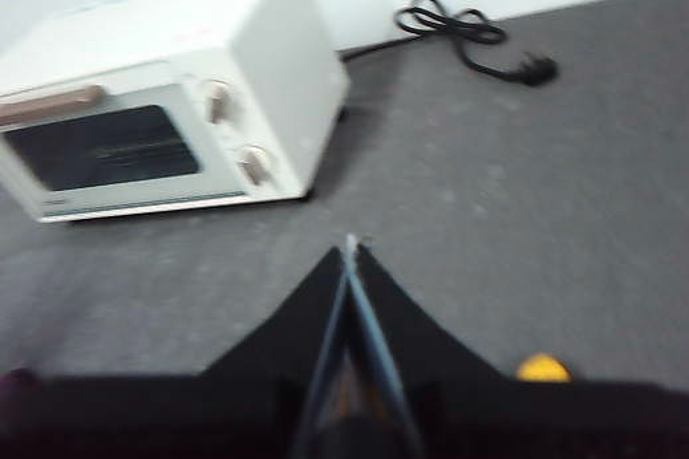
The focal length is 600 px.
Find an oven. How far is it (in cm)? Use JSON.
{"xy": [155, 94], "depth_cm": 54.9}
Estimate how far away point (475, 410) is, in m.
0.06
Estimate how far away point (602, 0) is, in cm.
74.9
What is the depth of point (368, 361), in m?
0.10
